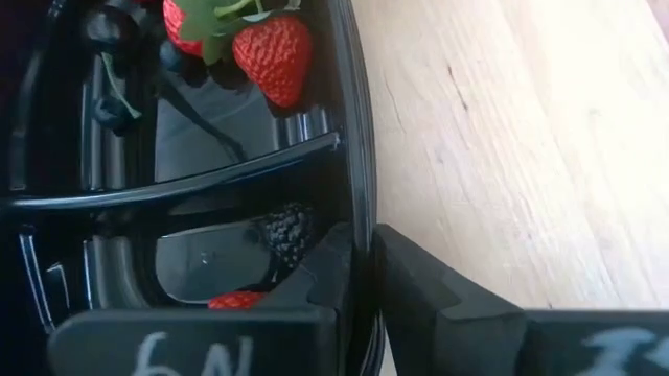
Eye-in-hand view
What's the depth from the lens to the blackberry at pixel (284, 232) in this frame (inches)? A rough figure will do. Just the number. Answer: 5
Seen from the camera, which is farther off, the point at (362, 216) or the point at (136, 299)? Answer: point at (136, 299)
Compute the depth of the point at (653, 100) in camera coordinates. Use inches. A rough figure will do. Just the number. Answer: 5
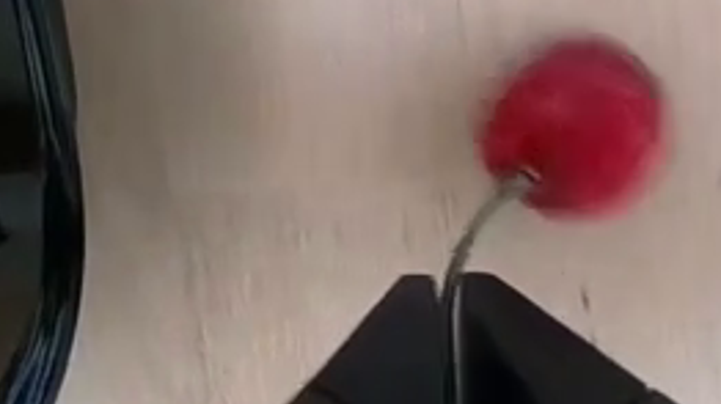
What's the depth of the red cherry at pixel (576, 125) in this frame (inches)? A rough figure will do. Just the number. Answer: 4
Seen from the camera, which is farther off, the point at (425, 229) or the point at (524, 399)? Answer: point at (425, 229)
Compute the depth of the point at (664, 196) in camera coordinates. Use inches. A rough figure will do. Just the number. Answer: 5
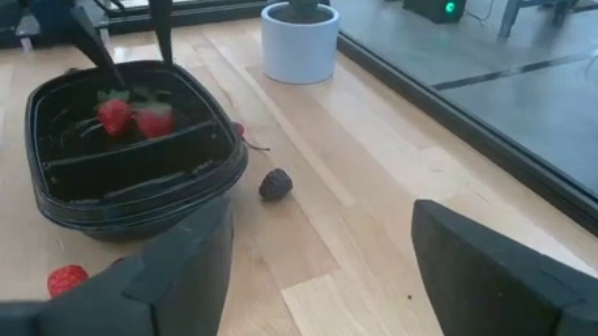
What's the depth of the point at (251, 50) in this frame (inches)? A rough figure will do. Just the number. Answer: 24
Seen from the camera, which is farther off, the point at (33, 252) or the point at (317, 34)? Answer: point at (317, 34)
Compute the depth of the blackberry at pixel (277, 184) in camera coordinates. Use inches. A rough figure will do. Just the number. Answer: 14
